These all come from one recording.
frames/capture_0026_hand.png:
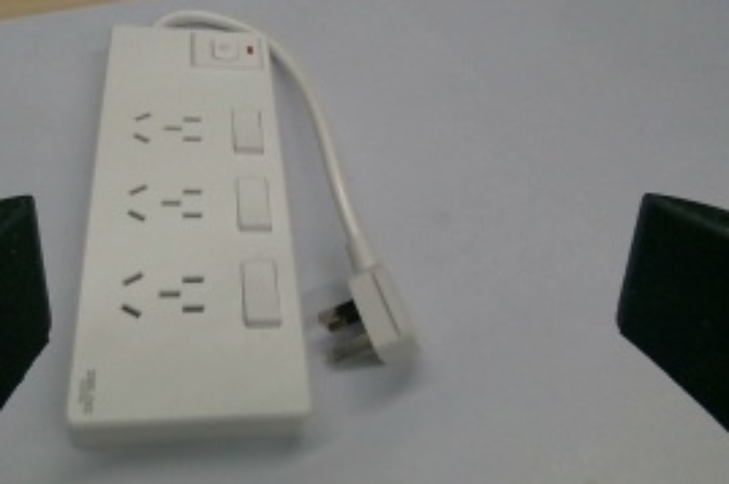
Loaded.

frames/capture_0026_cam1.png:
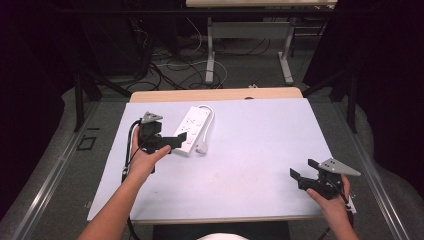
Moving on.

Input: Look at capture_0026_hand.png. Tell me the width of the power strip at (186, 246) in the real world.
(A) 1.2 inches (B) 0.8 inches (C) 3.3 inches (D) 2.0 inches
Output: C
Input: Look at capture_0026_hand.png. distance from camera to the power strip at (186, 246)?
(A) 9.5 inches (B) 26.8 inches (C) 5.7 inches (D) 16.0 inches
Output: A
